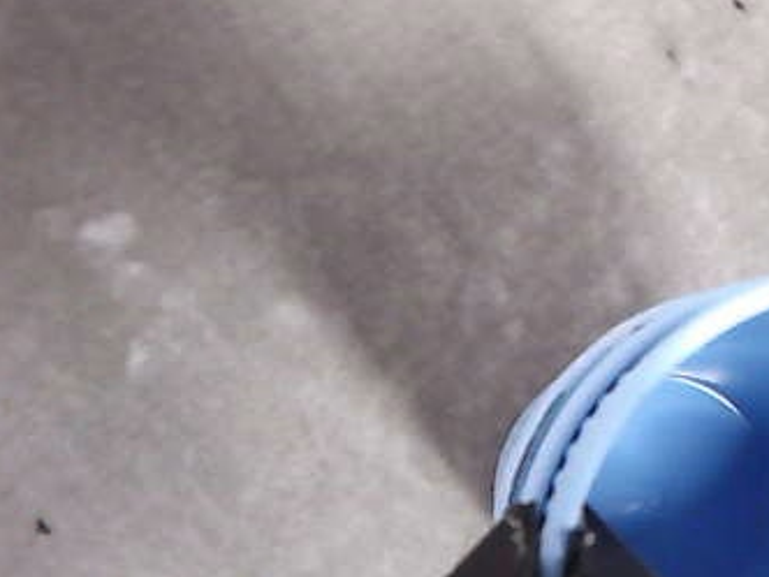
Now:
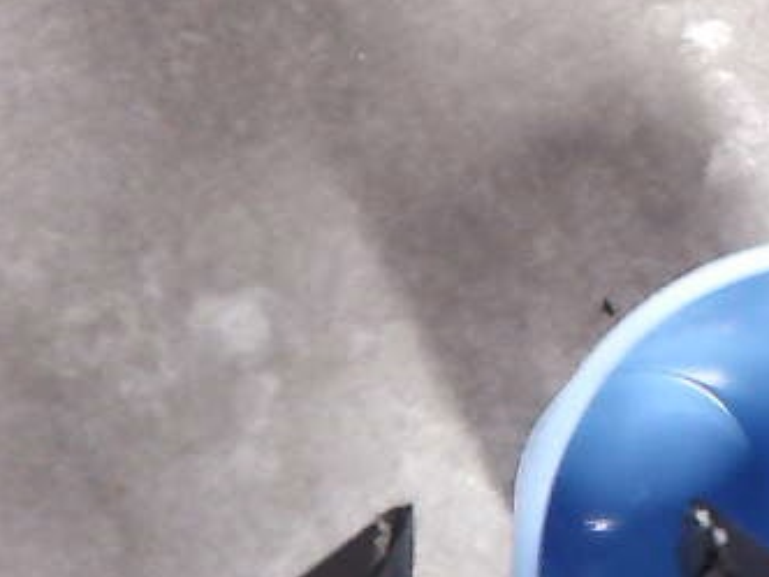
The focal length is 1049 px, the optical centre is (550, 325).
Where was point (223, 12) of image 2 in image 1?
out of view
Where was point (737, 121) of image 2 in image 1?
[157, 310]
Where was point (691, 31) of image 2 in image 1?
[91, 230]
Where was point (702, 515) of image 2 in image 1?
on the gripper
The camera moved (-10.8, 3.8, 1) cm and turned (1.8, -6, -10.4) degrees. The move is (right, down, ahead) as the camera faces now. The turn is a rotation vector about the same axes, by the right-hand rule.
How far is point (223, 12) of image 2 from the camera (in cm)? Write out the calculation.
In image 1: out of view, so can't triangulate
Estimated depth: about 23.1 cm
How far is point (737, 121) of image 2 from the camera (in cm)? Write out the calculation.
In image 1: (157, 310)
Lens distortion: small
Without the rotation = (157, 310) rotated by (-1.8, 6, 10.4) degrees = (284, 284)
Shift in x = 284 - 737 = -453 px
Pixels from centre = 284 - 550 = -266 px
Depth = (focal length * move right - pixels from centre * move ahead) / shift = (1049 * (-10.8) - (-266) * 1) / (-453) = (-11329.2 - (-266)) / (-453) = -11063.2 / (-453) = 24.4 cm
